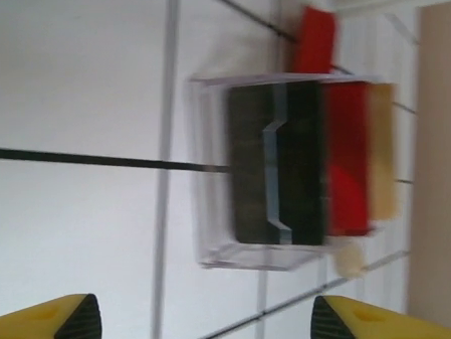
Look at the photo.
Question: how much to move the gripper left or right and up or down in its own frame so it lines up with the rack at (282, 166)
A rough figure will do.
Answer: It's 43 mm to the right and 24 mm down in the gripper's frame.

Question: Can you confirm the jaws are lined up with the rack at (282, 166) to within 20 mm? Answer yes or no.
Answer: No

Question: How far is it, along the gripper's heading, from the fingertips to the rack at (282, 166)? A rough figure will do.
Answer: 128 mm or so.

